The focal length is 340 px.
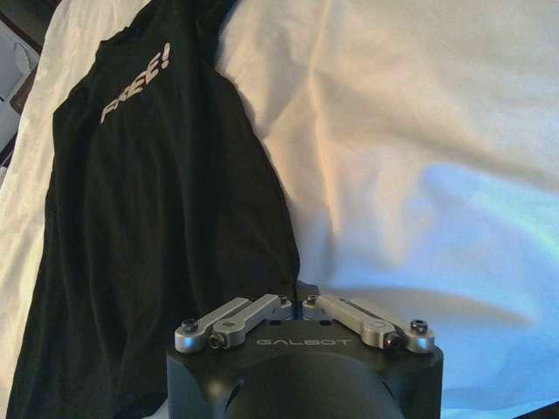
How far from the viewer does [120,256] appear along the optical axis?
1.229 feet

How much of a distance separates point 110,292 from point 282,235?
0.226 meters

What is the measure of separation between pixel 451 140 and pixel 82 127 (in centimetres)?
57.3

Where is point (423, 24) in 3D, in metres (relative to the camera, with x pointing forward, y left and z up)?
(0.256, -0.111, 0.142)

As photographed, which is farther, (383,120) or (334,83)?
(334,83)

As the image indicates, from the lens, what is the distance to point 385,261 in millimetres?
219

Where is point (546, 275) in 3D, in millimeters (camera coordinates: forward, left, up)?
(177, -141, -33)

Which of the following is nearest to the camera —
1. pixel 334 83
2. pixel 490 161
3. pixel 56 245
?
pixel 490 161

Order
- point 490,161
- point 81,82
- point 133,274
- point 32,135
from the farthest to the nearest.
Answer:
1. point 32,135
2. point 81,82
3. point 133,274
4. point 490,161

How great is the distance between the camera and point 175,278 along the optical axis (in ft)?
1.000

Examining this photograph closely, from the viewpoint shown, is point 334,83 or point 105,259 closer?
point 334,83

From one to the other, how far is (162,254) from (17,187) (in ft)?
2.076

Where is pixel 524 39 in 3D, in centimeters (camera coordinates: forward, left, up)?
(21.2, -15.5, 10.7)

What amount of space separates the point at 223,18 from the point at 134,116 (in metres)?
0.181

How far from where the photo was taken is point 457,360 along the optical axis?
0.191 m

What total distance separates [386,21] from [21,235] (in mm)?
677

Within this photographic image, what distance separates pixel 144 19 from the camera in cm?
61.3

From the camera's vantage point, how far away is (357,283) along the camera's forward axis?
0.227m

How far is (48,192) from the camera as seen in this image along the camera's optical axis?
554 millimetres

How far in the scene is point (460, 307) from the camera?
0.636 ft

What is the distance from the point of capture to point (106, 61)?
0.649m

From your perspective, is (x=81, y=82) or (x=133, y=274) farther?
(x=81, y=82)

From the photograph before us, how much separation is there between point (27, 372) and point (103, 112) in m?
0.402
